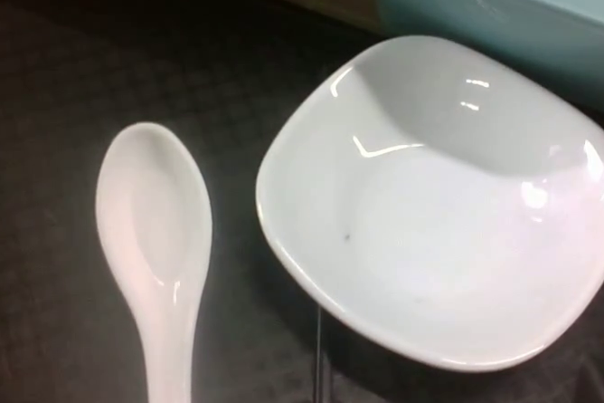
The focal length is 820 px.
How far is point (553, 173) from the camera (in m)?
0.328
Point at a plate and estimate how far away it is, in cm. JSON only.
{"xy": [447, 184], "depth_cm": 34.0}
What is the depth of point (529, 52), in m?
0.330
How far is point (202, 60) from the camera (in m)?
0.366
